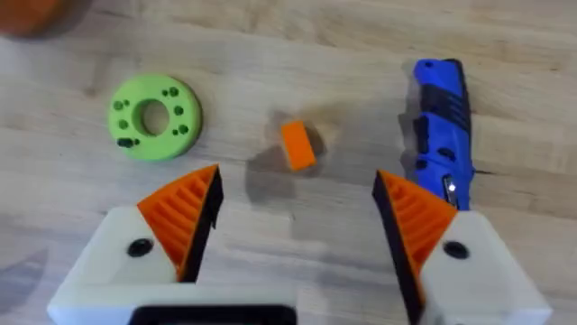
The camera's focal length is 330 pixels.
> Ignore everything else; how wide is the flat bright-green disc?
~9.2 centimeters.
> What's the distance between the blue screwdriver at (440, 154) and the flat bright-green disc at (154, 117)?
~28.7 centimeters.
